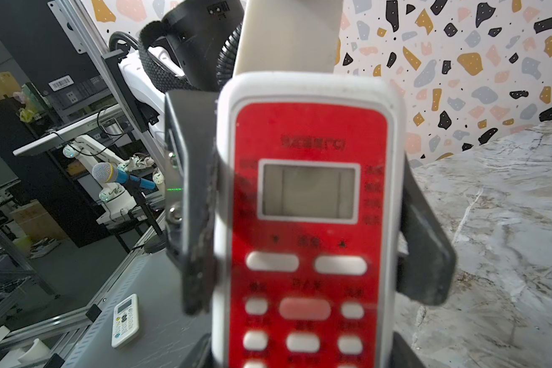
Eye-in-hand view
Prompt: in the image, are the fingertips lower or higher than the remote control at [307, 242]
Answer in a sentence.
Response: The fingertips are lower in the image.

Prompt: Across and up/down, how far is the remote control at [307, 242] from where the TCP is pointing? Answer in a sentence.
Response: The in-plane displacement between the gripper axis and the remote control at [307, 242] amounts to 0.3 centimeters right and 4.1 centimeters up.

